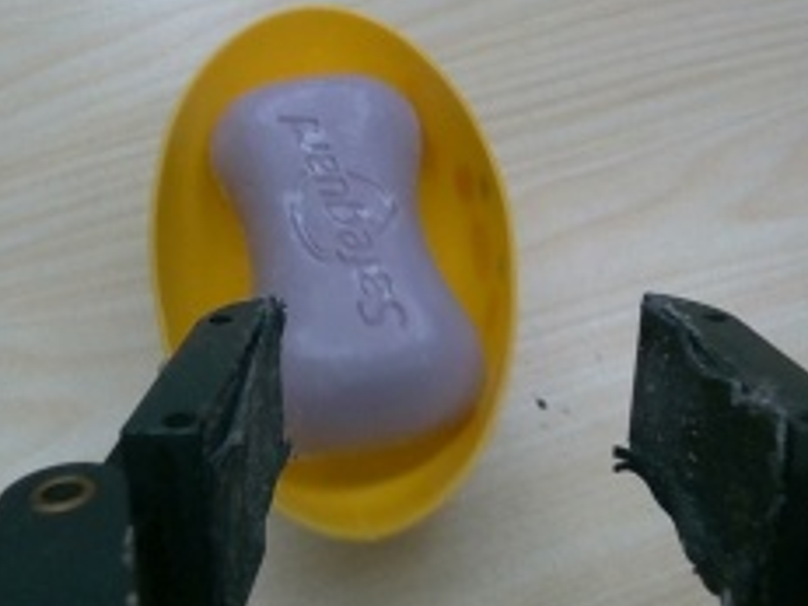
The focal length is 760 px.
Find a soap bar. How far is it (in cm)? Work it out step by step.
Location: (320, 138)
Edges: (257, 284), (422, 238)
Apparent size = sqrt((422 - 257)^2 + (284 - 238)^2) = 171 px
Actual size ≈ 3.6 cm
Depth = focal length * actual size / apparent size = 760 * 3.6 / 171 = 16.0 cm
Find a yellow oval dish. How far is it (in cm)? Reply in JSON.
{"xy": [358, 495], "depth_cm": 15.0}
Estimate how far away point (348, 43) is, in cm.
19.0
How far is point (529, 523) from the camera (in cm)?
19.0
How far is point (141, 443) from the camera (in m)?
0.071
